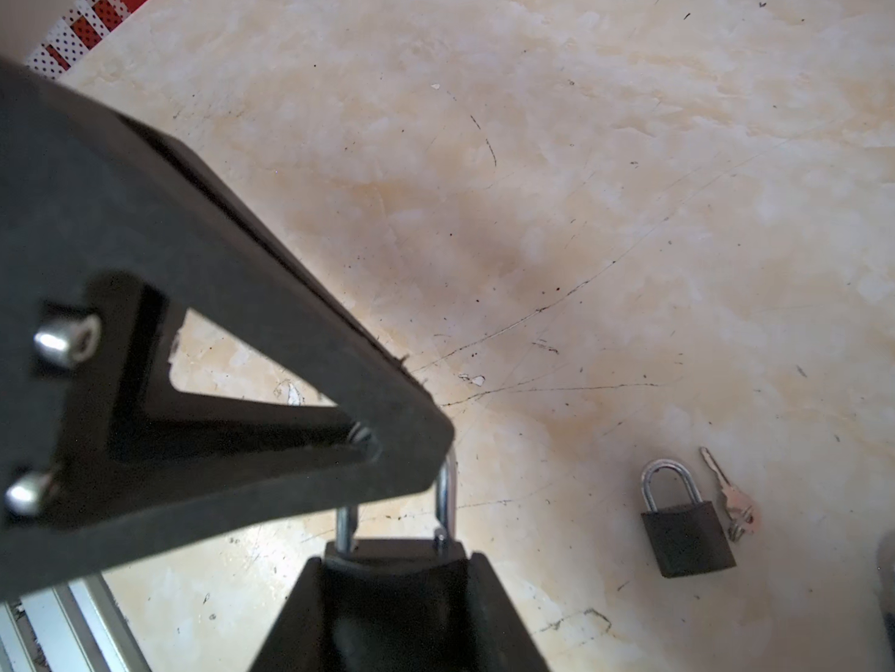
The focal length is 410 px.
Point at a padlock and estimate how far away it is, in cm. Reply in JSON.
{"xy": [688, 537], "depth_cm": 19.7}
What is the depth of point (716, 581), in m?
0.201
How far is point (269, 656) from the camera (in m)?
0.067
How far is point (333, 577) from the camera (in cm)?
8.6
